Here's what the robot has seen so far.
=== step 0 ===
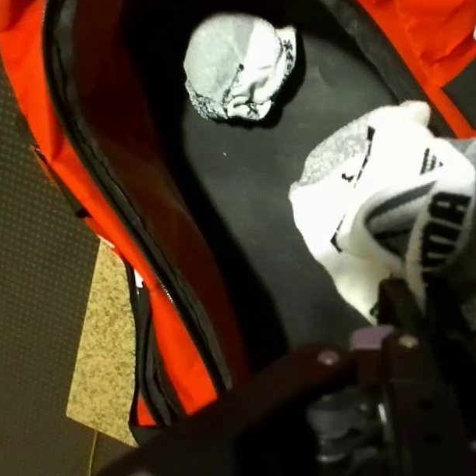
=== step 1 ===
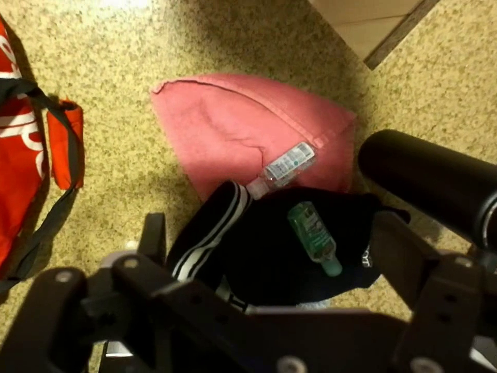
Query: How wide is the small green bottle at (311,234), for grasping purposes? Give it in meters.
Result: 0.039 m.
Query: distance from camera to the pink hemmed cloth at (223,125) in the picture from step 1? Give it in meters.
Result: 0.486 m.
